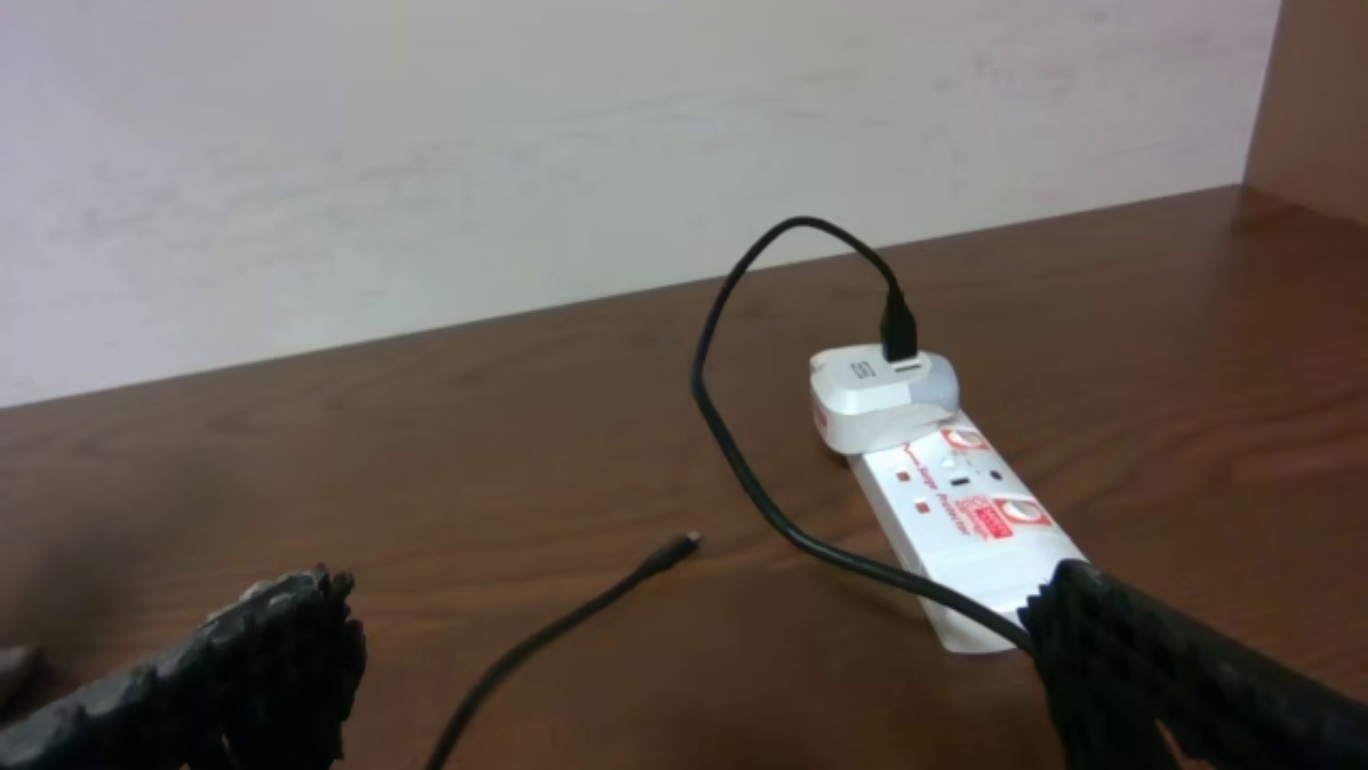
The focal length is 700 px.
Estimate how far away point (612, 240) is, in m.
0.59
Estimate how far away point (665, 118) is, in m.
0.55
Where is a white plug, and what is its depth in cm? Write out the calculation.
Location: (881, 403)
Edge pixels: (815, 406), (957, 385)
Size in pixels = sqrt((957 - 815)^2 + (406 - 385)^2) = 144 px
Physical size ≈ 6.9 cm
Distance = focal length * physical size / size in pixels = 700 * 6.9 / 144 = 33.5 cm
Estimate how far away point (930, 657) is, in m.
0.27
